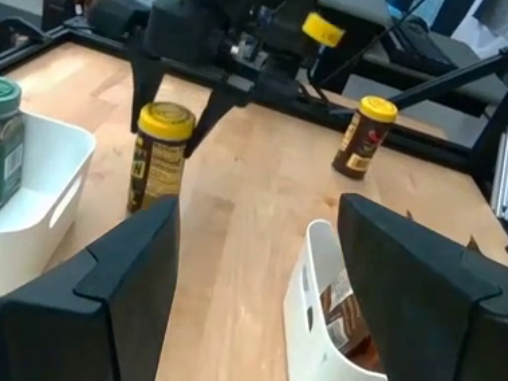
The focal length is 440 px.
Operator: Would turning the camera left swing it toward or away from the yellow-lidded jar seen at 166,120?
Robot: Toward
Operator: After rotating the photo 90 degrees clockwise, is the small brown packet seen at 342,314 higher or lower than the yellow-lidded jar?
Robot: Lower
Operator: If the image were mirrored left to right before planning, on which side, right or left, would the small brown packet seen at 342,314 appear?
Robot: Left
